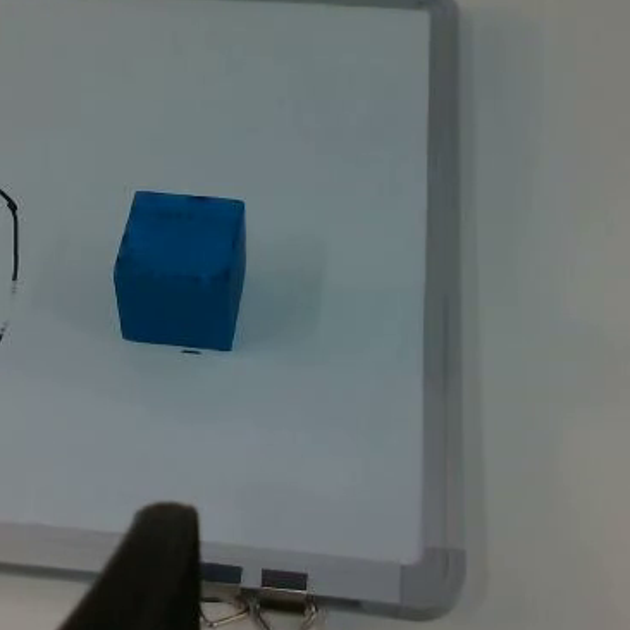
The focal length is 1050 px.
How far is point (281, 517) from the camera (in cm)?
42.6
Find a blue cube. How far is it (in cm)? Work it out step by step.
Location: (179, 274)
Edges: (172, 345), (186, 196)
Apparent size = sqrt((186 - 172)^2 + (345 - 196)^2) = 150 px
Actual size: about 6.8 cm
Distance from the camera = focal length * actual size / apparent size = 1050 * 6.8 / 150 = 47.6 cm
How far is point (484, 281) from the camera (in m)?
0.511
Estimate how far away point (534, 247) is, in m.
0.525
